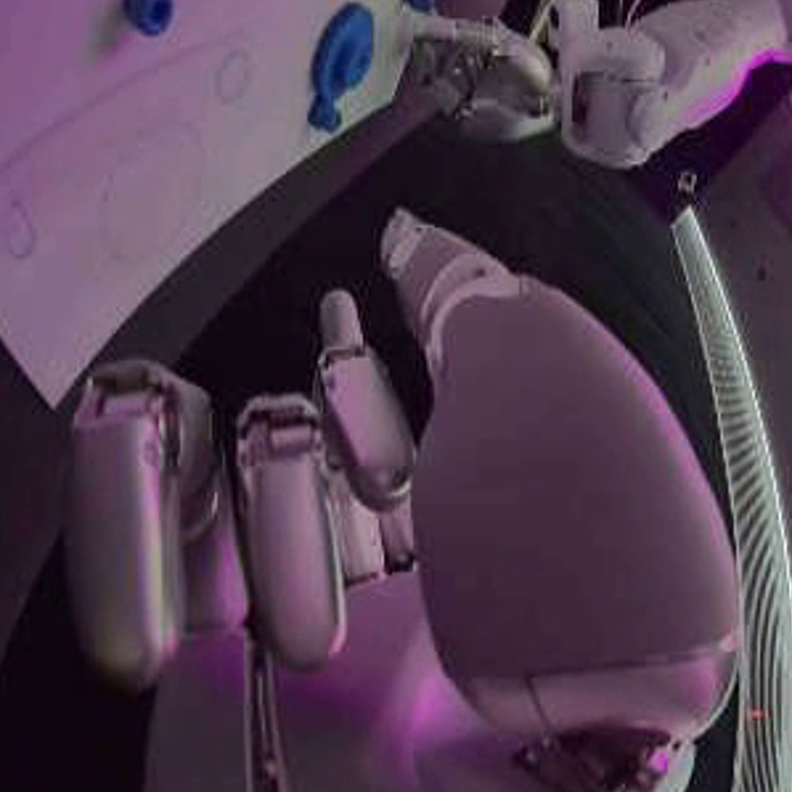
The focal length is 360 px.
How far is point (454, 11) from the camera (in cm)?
37.4
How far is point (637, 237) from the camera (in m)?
1.90
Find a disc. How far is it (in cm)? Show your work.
Location: (337, 54)
Edges: (323, 127), (358, 5)
Apparent size = √((358 - 323)² + (127 - 5)²) = 127 px
Real size ≈ 7.6 cm
Depth = focal length · real size / apparent size = 360 · 7.6 / 127 = 21.5 cm
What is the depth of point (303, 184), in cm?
30.5
